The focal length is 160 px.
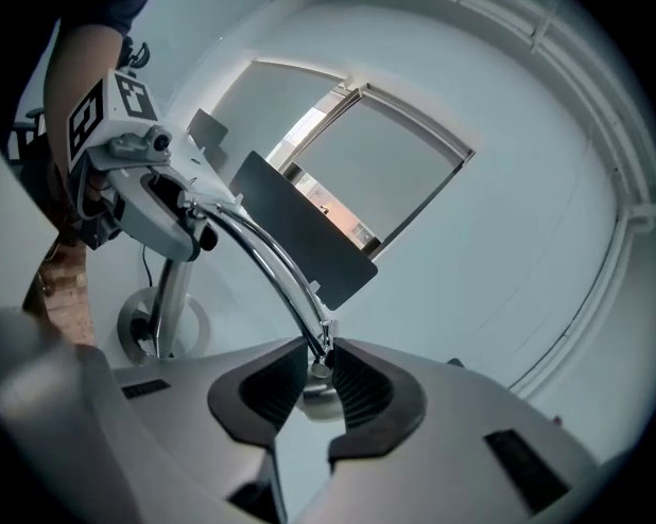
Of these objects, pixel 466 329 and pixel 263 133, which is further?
pixel 263 133

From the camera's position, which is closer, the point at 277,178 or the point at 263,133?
the point at 277,178

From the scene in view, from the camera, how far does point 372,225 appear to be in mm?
778

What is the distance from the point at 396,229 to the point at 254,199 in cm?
68.3

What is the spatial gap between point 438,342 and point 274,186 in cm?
94.1

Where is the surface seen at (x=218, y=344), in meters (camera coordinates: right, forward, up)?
(-0.197, 0.236, -0.149)

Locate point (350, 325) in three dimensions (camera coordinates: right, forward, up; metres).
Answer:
(0.096, 0.644, -0.266)

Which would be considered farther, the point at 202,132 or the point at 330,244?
the point at 202,132

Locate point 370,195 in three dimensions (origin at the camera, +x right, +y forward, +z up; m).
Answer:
(0.217, 0.758, 0.333)

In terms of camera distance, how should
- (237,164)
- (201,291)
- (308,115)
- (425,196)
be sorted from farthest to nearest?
(237,164), (308,115), (425,196), (201,291)

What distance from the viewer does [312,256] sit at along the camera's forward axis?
58.0 centimetres

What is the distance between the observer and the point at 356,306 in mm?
633

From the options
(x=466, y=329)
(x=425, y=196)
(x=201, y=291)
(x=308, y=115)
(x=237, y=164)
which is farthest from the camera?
(x=237, y=164)

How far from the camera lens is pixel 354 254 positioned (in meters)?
0.528

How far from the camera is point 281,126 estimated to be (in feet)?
2.620

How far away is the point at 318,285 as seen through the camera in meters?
0.582

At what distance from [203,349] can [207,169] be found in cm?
99.3

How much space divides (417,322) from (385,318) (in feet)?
0.427

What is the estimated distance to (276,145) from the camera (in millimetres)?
820

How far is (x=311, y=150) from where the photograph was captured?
817mm

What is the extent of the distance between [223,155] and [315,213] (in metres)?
1.067

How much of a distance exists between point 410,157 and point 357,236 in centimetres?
50.7

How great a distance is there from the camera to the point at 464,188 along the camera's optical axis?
19.15 inches
